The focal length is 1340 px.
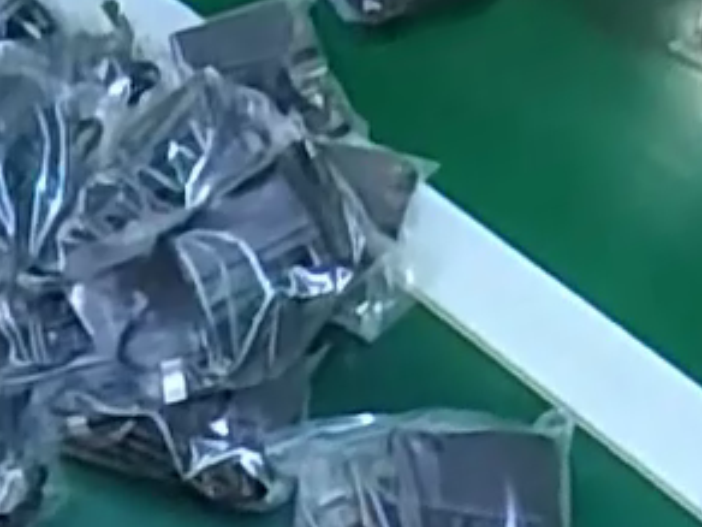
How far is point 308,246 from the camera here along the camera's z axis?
22.59 inches

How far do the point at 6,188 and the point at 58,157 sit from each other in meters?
0.027

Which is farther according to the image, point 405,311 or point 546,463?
point 405,311

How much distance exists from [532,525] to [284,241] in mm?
154

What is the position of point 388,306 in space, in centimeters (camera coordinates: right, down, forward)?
(1.7, 1.9, 60.5)

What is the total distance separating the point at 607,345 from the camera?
2.039 feet

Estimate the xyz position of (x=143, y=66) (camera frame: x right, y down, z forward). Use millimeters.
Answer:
(-99, -94, 634)

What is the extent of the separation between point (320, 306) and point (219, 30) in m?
0.188

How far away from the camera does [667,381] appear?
0.611m

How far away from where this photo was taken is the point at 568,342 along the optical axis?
2.041 ft

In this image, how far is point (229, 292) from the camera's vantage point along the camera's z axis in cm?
57.0

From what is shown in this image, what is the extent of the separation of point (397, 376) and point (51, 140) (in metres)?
0.189

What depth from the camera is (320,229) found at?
57.3 centimetres

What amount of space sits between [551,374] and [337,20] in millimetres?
241

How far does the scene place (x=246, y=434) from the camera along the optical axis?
554 mm

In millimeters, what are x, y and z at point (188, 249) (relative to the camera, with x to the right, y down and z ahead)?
(-69, -6, 571)

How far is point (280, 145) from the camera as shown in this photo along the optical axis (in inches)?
22.75

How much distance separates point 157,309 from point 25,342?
59 millimetres

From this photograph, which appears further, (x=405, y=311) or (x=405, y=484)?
(x=405, y=311)

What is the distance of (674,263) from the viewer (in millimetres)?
1087
